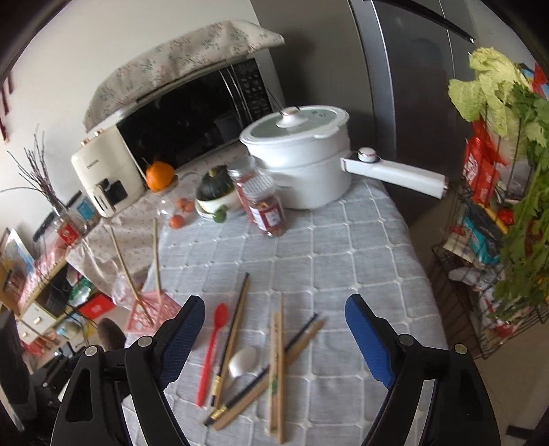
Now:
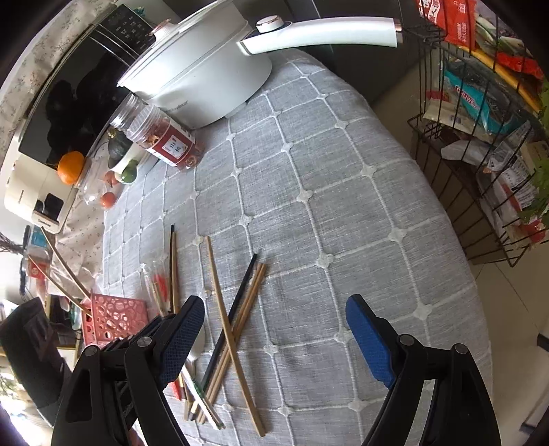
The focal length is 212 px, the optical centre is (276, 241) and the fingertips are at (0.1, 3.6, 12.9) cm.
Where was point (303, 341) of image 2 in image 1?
[335, 375]
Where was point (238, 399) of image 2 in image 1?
[265, 412]
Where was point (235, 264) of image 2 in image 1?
[298, 316]
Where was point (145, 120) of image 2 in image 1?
[265, 189]
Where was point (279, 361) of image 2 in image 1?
[314, 386]
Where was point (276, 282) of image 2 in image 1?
[326, 334]
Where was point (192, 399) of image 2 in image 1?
[218, 407]
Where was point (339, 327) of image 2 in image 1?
[361, 369]
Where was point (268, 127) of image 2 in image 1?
[341, 231]
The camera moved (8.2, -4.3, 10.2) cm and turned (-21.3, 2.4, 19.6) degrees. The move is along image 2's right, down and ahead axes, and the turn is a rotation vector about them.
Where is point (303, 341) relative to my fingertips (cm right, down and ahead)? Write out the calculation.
In image 1: (335, 375)
Lens distortion: too large to triangulate
Estimated depth ~ 17.6 cm
Right of the camera ~ 2.4 cm
Down from the camera ~ 9.1 cm
From the fingertips = (right, down, depth) - fingertips = (2.4, 9.1, 17.6) - (0.1, 3.6, 12.9) = (2.3, 5.5, 4.7) cm
Between the fingers? no
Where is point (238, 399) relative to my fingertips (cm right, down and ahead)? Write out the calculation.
In image 1: (265, 412)
Lens distortion: too large to triangulate
Estimated depth ~ 18.2 cm
Right of the camera ~ -4.1 cm
Down from the camera ~ 17.3 cm
From the fingertips = (right, down, depth) - fingertips = (-4.1, 17.3, 18.2) - (0.1, 3.6, 12.9) = (-4.2, 13.7, 5.3) cm
Between the fingers? no
